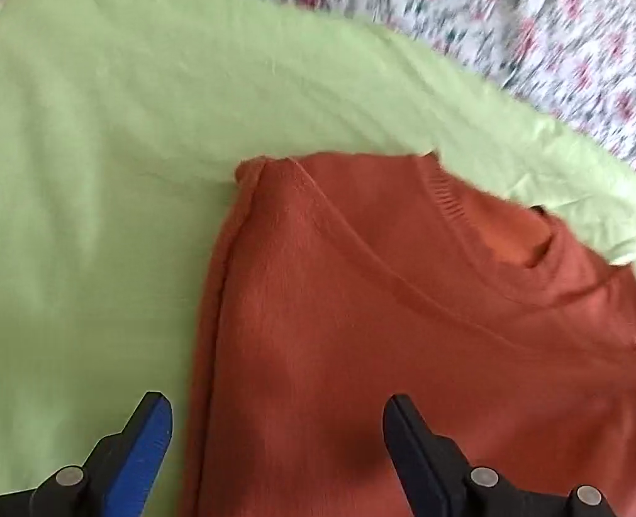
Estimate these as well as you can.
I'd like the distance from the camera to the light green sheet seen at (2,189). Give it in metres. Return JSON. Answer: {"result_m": 0.152}
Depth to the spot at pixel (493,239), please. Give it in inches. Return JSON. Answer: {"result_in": 10.5}
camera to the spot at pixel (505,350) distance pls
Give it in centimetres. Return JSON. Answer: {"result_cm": 20.8}
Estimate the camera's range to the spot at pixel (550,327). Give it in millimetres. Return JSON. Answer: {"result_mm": 247}
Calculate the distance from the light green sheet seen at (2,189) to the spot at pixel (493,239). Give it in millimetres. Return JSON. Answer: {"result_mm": 314}
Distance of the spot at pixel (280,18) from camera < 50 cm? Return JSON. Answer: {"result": true}
